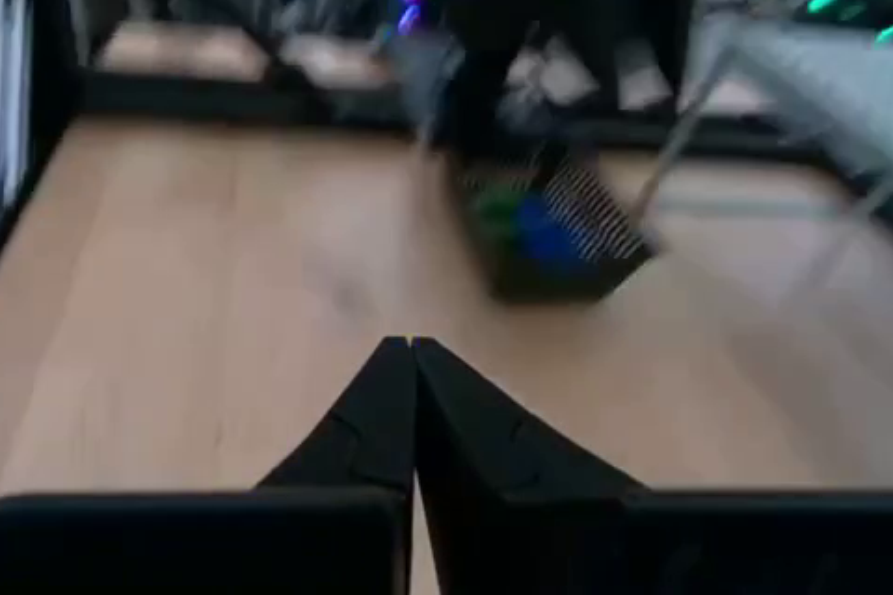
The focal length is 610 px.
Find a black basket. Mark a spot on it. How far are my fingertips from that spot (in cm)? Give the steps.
Where the fingertips would meet: at (417, 365), depth ≈ 10.9 cm
Black basket: at (529, 281), depth ≈ 38.9 cm
Ahead = object depth - fingertip depth = 38.9 - 10.9 = 28.0 cm
Right of the fingertips ≈ 9.9 cm
Down from the fingertips ≈ -0.6 cm
Total distance = √(ahead² + right² + down²) = √(28.0² + 9.9² + (-0.6)²) = 29.7 cm
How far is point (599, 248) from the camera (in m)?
0.429
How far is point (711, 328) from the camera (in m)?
0.411
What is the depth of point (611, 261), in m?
0.382
